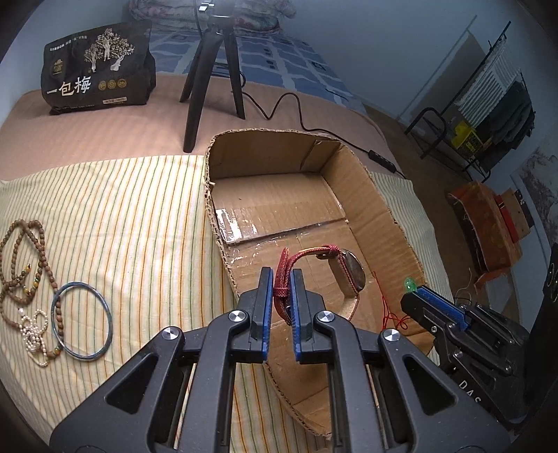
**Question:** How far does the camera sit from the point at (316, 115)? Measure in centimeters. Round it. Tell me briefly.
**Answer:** The point at (316, 115) is at a depth of 41 cm.

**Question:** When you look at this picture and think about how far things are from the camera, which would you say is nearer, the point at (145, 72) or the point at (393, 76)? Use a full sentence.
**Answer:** The point at (145, 72) and the point at (393, 76) differ in depth, and the closer of them is the point at (145, 72).

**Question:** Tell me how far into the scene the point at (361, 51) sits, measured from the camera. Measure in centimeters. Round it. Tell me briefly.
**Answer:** The point at (361, 51) sits 118 cm from the camera.

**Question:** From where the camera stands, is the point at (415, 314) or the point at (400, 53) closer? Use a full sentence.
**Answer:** Of the point at (415, 314) and the point at (400, 53), the lower depth value goes to the point at (415, 314).

